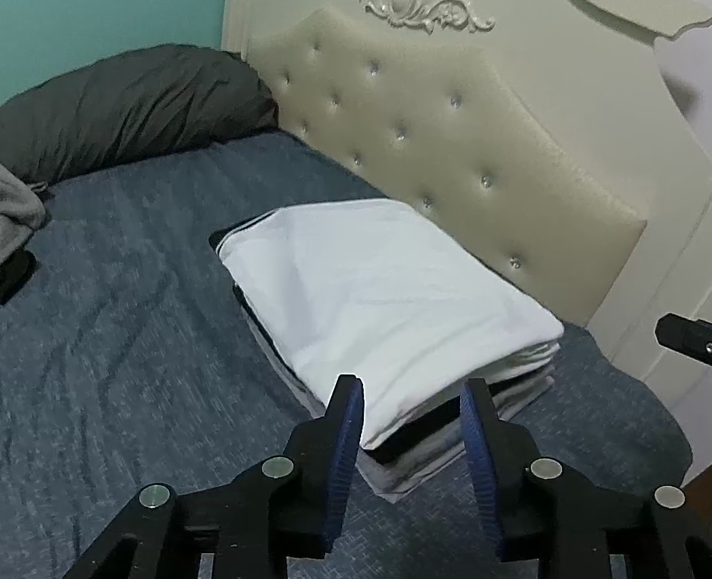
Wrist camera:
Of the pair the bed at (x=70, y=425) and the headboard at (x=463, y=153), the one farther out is the headboard.
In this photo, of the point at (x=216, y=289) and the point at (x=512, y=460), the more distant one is the point at (x=216, y=289).
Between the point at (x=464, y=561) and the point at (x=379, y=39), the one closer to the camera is the point at (x=464, y=561).
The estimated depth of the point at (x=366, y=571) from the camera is 32.8 cm.
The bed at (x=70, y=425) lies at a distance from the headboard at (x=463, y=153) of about 67.9 cm.
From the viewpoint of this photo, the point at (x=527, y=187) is 57.4 cm away.
